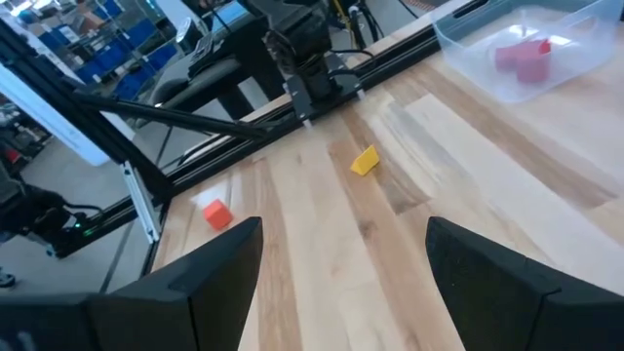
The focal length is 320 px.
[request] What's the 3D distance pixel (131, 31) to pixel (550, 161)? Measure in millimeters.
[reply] 5681
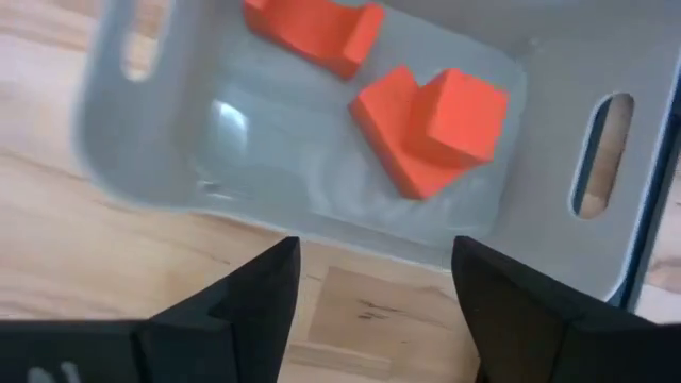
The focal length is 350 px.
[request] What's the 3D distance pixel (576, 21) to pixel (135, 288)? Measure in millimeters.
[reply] 256
